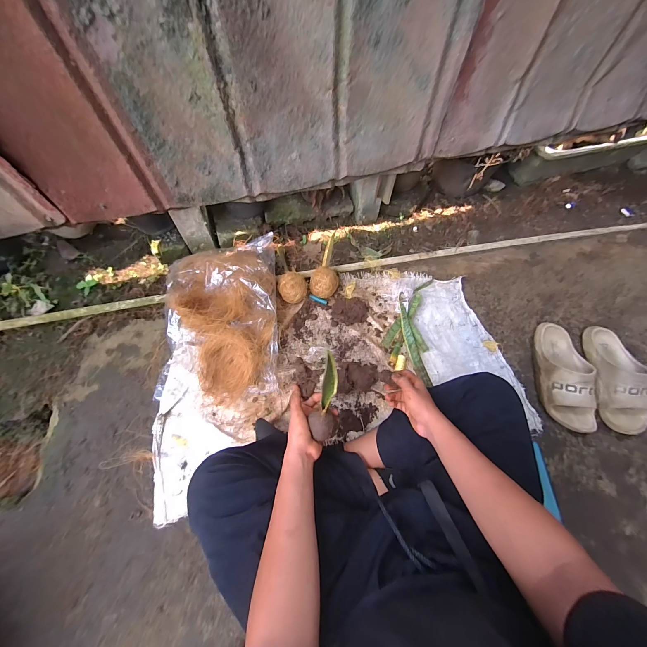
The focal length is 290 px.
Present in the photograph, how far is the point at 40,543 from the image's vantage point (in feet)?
1.91

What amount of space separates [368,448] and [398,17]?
0.79 metres

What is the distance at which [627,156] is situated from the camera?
1.05m

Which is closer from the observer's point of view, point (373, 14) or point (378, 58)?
point (373, 14)

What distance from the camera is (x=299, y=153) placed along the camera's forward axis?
0.62 metres

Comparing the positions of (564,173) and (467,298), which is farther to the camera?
(564,173)

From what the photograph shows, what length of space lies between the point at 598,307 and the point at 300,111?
105.7 centimetres

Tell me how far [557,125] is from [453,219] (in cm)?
33.8

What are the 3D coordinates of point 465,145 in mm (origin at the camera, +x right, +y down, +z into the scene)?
(353, -442, 712)

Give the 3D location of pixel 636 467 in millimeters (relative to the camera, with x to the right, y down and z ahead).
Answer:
(799, 366, 732)

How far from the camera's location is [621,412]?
780 millimetres

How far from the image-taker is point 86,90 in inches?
17.54

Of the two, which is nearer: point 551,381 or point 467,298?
point 551,381

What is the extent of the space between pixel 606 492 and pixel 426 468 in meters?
0.54

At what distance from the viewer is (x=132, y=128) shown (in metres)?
0.50

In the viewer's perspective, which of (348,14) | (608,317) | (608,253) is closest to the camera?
(348,14)

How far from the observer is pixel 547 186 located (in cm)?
104.3

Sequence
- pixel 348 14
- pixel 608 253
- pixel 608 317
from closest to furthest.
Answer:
pixel 348 14 < pixel 608 317 < pixel 608 253

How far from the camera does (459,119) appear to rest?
2.127ft

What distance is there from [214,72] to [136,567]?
92.8 cm

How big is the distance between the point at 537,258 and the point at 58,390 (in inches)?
57.88

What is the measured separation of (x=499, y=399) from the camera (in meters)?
0.57

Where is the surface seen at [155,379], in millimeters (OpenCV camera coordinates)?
(-432, 143, 739)
